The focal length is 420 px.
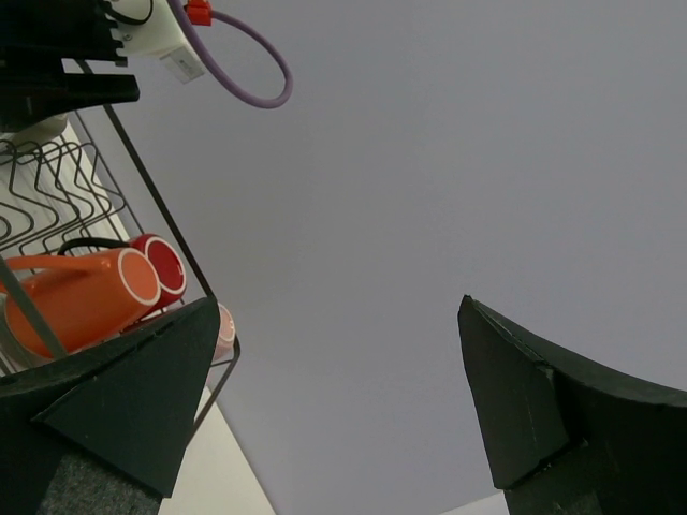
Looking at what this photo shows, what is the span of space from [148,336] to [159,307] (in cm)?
39.4

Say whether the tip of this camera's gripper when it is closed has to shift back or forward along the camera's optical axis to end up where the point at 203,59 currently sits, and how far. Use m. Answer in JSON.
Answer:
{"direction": "forward", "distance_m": 0.213}

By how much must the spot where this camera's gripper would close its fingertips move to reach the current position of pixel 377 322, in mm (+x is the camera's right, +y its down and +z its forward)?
(42, 79, 469)

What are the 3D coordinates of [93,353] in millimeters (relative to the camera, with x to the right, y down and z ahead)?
(-58, 22, 94)

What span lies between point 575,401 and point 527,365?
19mm

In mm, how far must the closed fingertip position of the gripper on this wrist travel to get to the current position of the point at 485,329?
53

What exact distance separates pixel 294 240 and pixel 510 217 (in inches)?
11.87

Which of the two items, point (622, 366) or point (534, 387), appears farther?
point (622, 366)

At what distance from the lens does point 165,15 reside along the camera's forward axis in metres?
0.327

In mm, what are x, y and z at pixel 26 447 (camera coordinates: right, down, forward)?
(-50, 30, 64)

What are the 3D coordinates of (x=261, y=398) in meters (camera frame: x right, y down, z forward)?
(-0.141, 0.223, 0.655)

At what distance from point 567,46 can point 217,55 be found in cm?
45.9

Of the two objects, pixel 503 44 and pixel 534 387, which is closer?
pixel 534 387

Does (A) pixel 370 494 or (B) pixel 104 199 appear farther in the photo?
(A) pixel 370 494

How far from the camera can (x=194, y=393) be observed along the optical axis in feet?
0.422

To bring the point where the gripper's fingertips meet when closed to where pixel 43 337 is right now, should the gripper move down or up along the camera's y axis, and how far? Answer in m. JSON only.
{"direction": "down", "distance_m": 0.037}

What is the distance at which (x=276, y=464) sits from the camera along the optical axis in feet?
2.209

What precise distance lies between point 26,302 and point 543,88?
0.590 metres

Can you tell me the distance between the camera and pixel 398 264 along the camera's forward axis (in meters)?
0.601

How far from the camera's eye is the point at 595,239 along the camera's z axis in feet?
1.876

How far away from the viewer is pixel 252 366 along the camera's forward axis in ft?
2.122

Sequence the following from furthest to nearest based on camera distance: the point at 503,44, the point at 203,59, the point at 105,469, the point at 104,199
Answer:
the point at 104,199, the point at 503,44, the point at 203,59, the point at 105,469

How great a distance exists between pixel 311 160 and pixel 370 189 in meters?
0.091

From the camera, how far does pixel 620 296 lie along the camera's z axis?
1.913 ft

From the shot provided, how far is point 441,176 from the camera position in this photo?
57.4 centimetres

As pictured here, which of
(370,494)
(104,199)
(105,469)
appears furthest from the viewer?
(370,494)

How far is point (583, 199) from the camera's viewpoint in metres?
0.563
